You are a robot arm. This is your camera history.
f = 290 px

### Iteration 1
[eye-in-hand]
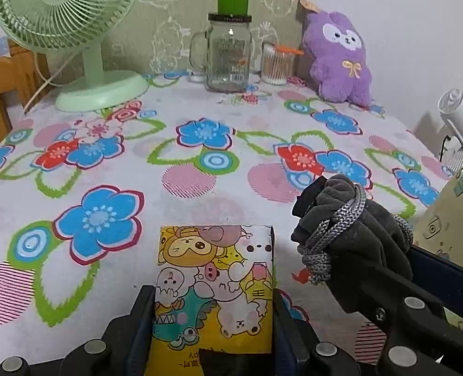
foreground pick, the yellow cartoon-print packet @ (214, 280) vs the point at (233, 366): The point at (233, 366)
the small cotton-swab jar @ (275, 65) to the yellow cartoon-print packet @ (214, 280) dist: 51.2 cm

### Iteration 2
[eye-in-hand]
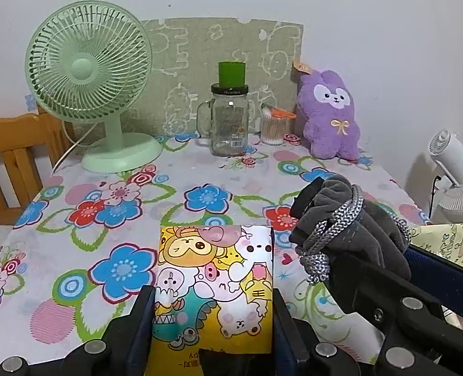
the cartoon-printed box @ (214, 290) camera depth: 10.1 cm
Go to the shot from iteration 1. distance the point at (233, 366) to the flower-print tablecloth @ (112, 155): 28.3 cm
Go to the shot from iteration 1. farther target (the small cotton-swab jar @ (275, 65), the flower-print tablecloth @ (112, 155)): The small cotton-swab jar
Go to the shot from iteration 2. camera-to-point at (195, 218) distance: 40.0 cm
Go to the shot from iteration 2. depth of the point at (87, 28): 34.4 cm
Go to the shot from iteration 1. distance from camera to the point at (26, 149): 31.8 cm
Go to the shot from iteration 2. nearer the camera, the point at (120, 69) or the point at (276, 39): The point at (120, 69)
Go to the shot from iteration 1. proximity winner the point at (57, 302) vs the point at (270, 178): The point at (57, 302)
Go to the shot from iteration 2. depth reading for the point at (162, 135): 68.3 cm
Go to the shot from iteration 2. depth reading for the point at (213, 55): 60.5 cm
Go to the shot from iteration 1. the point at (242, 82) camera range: 47.7 cm
